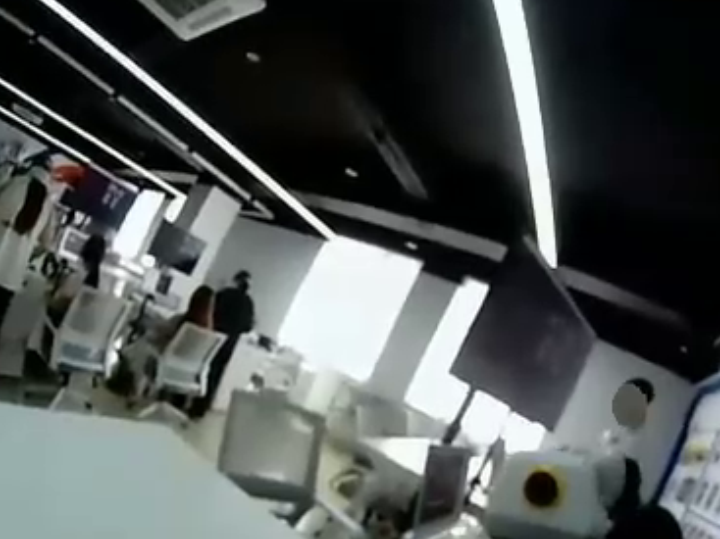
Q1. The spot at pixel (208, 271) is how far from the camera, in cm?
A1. 678.2

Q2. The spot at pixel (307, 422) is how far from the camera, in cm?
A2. 160.4

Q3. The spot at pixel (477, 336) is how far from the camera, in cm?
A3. 82.7

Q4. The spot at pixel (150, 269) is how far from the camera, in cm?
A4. 343.7

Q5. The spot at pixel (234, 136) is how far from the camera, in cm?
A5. 452.9

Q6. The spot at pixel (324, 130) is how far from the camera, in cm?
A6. 382.0

